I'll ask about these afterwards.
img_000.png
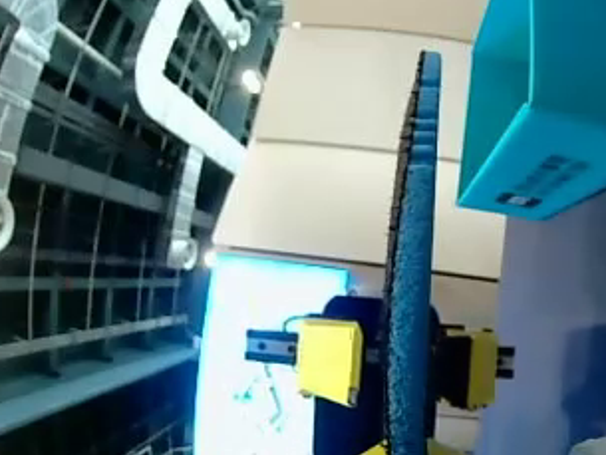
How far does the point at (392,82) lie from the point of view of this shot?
about 223 cm
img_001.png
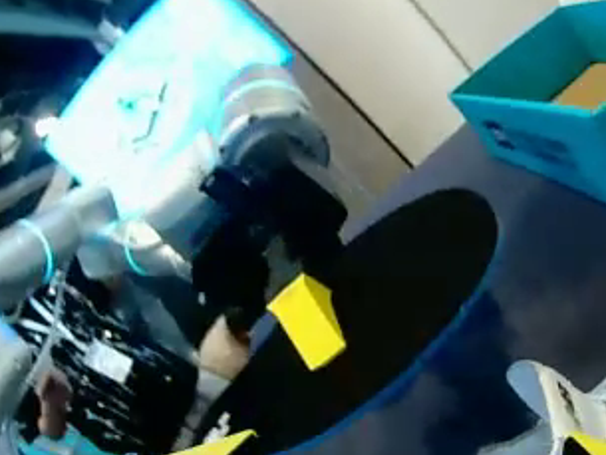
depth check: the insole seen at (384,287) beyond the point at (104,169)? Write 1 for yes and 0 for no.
0
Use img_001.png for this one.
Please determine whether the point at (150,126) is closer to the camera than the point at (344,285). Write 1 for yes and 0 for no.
0
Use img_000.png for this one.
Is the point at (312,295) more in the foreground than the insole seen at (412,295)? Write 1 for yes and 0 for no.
0
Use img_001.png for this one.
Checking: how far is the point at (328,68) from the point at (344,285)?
about 180 cm
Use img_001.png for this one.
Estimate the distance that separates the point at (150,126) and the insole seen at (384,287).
about 178 cm
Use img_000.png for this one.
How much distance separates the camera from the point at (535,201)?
about 49 cm
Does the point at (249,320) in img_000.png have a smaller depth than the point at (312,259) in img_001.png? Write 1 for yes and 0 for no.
0
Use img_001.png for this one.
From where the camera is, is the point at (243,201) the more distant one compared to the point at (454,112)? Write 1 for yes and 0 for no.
0
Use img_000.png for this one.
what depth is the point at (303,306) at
about 180 cm
